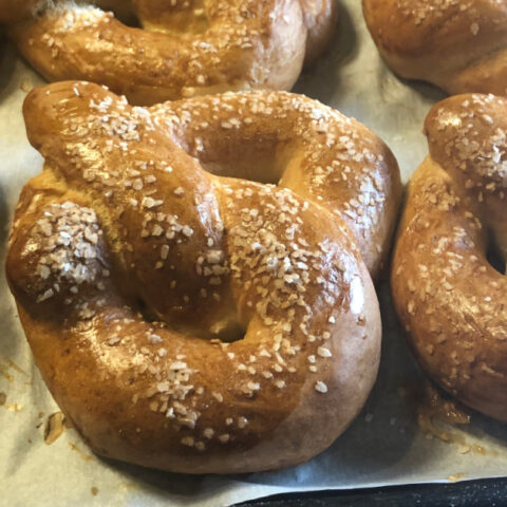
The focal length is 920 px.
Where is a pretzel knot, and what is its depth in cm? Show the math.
Pixel: (204, 273)
Opposite edges: (80, 82), (315, 453)
Apparent span = √((315 - 80)² + (453 - 82)²) = 439 px
True span ≈ 12.5 cm
Distance = focal length · true span / apparent span = 920 · 12.5 / 439 = 26.2 cm
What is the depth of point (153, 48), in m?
0.312
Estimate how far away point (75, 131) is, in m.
0.277
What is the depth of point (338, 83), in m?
0.349
